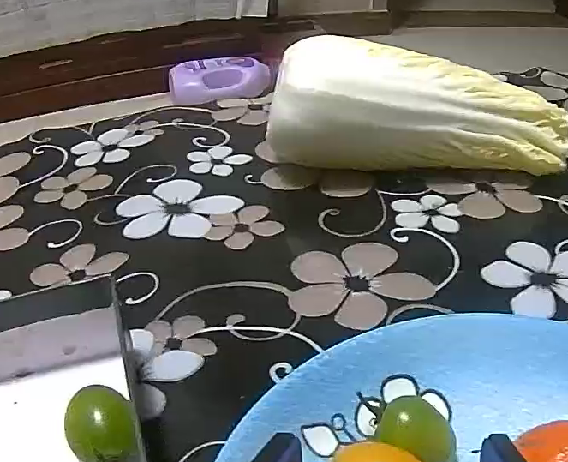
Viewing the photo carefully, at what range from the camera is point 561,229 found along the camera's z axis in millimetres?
357

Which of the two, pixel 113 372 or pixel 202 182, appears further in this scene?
pixel 202 182

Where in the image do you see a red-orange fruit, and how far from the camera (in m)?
(565, 448), 0.180 m

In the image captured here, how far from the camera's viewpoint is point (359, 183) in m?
0.407

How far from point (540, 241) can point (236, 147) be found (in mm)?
221

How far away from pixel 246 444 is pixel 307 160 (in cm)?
23.2

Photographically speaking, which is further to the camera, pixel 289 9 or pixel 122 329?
pixel 289 9

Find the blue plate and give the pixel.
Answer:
(298, 388)

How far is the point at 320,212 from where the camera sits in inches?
14.92

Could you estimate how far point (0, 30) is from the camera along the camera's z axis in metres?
1.522

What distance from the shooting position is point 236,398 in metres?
0.262

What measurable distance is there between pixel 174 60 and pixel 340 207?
142.9cm

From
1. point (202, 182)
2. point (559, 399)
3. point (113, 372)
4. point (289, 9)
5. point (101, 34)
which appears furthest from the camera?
point (289, 9)

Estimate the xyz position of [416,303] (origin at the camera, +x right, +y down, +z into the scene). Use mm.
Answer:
(65, 35, 308)

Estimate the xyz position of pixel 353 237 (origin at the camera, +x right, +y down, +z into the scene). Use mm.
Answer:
(39, 4, 357)

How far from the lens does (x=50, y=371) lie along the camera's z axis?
274mm

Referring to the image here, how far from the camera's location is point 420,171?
16.48 inches

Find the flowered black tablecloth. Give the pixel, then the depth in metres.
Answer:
(187, 243), 0.356 metres

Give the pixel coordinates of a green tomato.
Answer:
[415,433]

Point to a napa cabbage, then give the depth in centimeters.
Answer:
(411,105), 37.7 centimeters

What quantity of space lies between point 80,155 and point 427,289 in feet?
0.923

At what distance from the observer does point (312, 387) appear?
0.743ft
